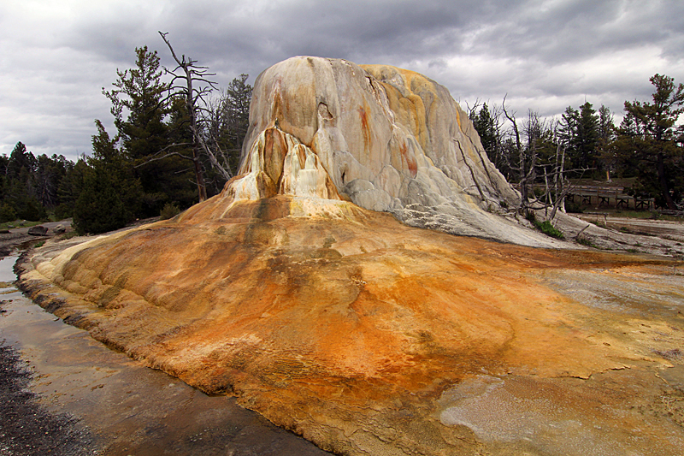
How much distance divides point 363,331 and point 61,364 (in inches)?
158

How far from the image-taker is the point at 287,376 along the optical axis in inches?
168

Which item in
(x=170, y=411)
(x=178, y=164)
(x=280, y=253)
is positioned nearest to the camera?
(x=170, y=411)

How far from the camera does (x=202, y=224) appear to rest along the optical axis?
28.9 ft

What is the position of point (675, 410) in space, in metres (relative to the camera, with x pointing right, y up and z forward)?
(2.93, -1.60, 3.38)

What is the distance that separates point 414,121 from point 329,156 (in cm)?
501

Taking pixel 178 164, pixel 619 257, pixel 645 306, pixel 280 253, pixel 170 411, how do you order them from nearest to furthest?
pixel 170 411 → pixel 645 306 → pixel 280 253 → pixel 619 257 → pixel 178 164

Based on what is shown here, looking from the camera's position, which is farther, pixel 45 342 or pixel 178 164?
pixel 178 164

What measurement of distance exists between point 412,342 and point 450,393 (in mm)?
1107

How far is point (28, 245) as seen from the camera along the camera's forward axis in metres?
17.1

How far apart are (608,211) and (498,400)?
28414 millimetres

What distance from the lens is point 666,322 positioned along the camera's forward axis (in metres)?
5.17

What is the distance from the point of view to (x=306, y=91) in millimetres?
11031

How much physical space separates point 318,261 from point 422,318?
8.25ft

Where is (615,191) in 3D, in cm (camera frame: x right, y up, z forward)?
(2102, 283, 2952)

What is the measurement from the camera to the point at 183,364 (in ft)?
15.3

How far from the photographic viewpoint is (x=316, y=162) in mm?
10406

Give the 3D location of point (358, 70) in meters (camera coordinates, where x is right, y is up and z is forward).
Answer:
(0.54, 5.13, 12.51)

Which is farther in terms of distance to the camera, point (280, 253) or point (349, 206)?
point (349, 206)

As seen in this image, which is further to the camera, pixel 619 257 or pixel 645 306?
pixel 619 257

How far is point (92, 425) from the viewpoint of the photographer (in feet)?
12.2

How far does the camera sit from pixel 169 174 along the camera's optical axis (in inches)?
891

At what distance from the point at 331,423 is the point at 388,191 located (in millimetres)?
9007
